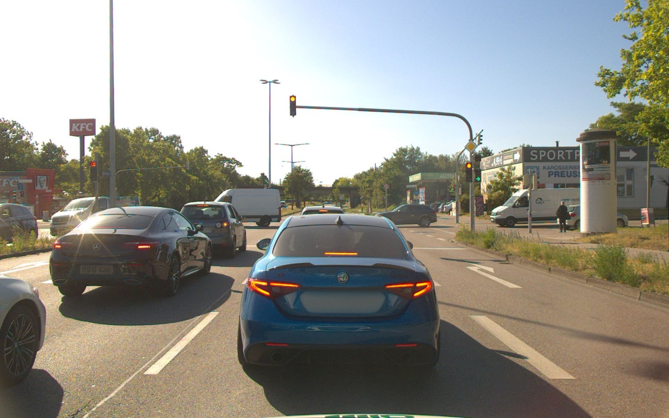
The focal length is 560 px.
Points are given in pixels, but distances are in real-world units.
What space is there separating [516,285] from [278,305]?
25.9 ft

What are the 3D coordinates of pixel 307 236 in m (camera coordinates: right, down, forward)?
(-0.29, 0.26, 5.03)

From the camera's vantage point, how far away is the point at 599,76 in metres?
25.7

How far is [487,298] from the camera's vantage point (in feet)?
31.7

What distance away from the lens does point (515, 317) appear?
25.9ft

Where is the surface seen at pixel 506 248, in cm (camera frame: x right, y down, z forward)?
(544, 133, 1839)

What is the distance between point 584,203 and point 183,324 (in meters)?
19.8

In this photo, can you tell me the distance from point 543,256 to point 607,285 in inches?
163

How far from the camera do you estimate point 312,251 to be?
16.3 ft

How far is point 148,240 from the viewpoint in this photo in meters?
8.82

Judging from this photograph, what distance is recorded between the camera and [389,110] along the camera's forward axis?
24.7m

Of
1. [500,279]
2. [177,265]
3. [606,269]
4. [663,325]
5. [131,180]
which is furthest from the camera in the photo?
[131,180]

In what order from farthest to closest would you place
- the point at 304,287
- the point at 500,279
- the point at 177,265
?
the point at 500,279 > the point at 177,265 > the point at 304,287

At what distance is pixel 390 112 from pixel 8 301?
21.3m

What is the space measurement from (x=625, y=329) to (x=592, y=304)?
6.18 ft

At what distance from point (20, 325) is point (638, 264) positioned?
38.5ft

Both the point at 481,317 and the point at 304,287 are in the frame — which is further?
the point at 481,317

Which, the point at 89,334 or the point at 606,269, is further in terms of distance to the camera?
the point at 606,269

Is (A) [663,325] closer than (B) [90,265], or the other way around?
(A) [663,325]

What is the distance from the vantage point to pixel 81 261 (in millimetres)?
8490

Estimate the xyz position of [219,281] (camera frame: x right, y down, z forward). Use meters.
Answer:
(-2.40, 1.44, 11.23)

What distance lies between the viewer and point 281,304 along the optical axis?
15.1 ft

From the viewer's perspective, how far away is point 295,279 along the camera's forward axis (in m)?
4.55
